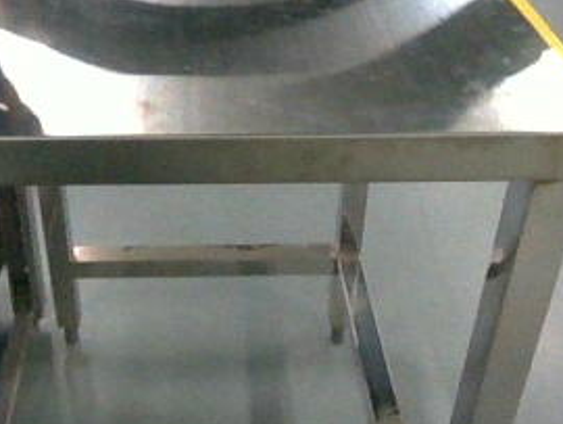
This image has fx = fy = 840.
camera to the spot at [340, 251] distance pls
Round it.
Answer: 1.4 m
Q: distance between the spot at [17, 345] and the spot at [46, 63]? Round it.
Answer: 0.8 m
How far is the spot at [99, 393] from where the picture was taken? Round it.
Answer: 1.4 m
